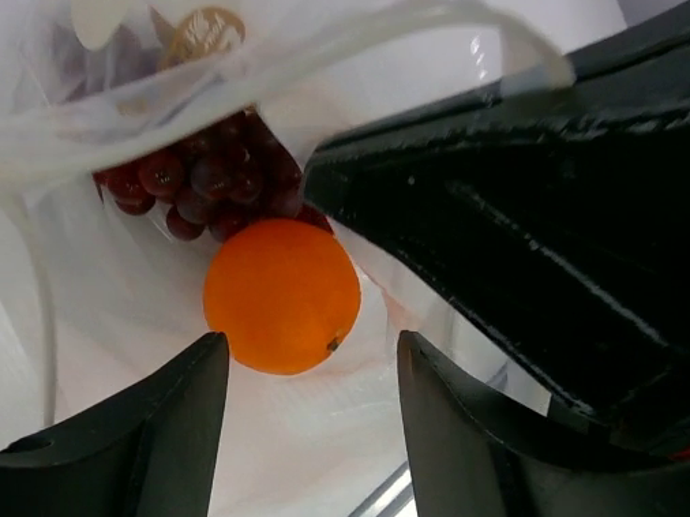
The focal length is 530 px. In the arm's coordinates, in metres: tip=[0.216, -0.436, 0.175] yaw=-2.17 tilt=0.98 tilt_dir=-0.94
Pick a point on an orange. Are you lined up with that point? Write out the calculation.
Orange: at (282, 287)
Spot straight below the gripper: (216, 328)
Offset right in the image ≈ 0.022 m
Offset up in the image ≈ 0.017 m
Image right, in the arm's axes = (cos(yaw), sin(yaw)) = (cos(-2.17), sin(-2.17)) = (-0.564, -0.826)
Image up, in the arm's axes = (-sin(yaw), cos(yaw)) = (0.826, -0.564)
Move = offset right × image right + offset up × image up = 0.022 × (-0.564, -0.826) + 0.017 × (0.826, -0.564) = (0.002, -0.028) m
Goal = tip + move = (0.216, -0.436) + (0.002, -0.028) = (0.218, -0.464) m
Distance to move = √(0.002² + (-0.028)²) = 0.028 m
Lined up (within 0.02 m)? 0.028 ≥ 0.02, so no
